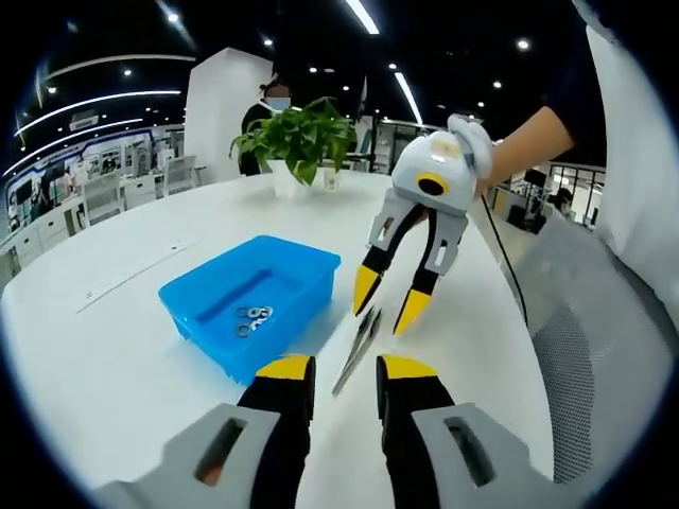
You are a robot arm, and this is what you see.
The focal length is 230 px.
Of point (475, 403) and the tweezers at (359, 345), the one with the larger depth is the tweezers at (359, 345).
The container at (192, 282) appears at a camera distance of 7.6 in.
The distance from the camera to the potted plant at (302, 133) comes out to 21.3 in.
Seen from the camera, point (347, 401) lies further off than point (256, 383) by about 2.9 in.
